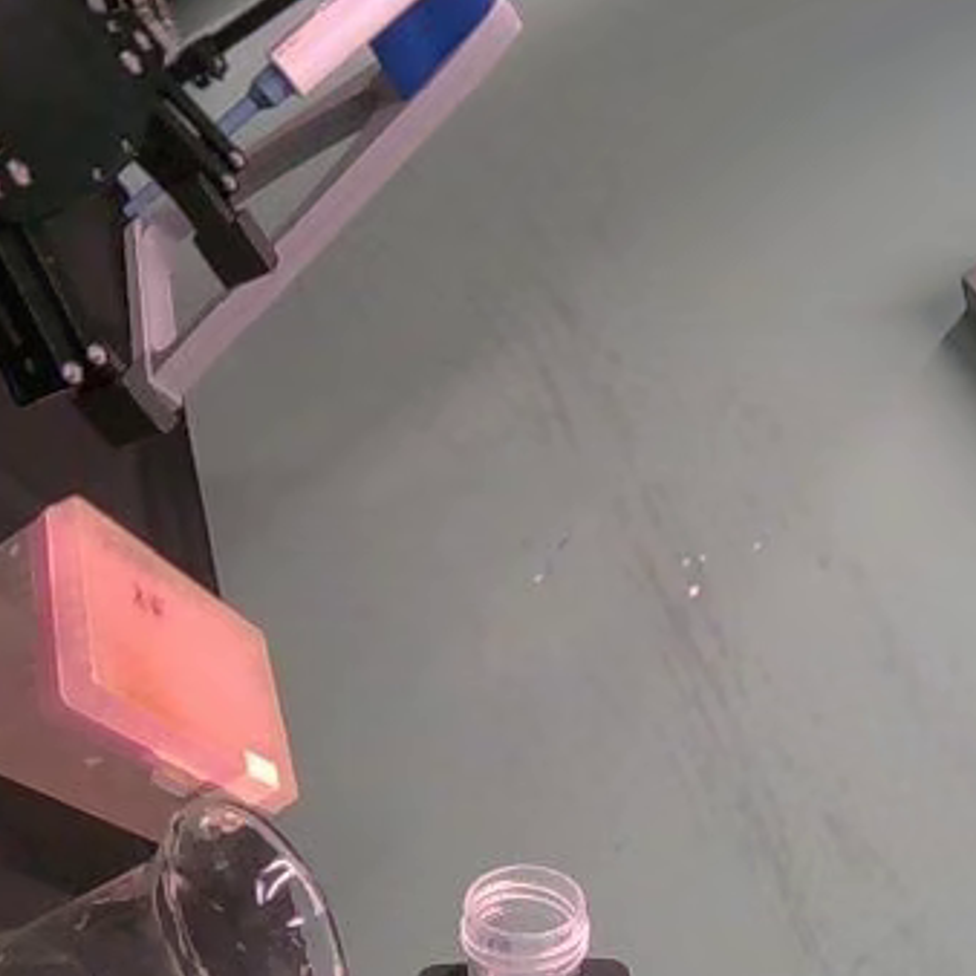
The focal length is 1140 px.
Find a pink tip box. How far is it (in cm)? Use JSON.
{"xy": [114, 685], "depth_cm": 35.7}
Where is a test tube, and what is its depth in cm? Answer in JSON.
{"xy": [524, 931], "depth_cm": 15.3}
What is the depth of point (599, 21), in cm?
118.5
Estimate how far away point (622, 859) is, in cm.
80.1
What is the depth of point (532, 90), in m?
1.185
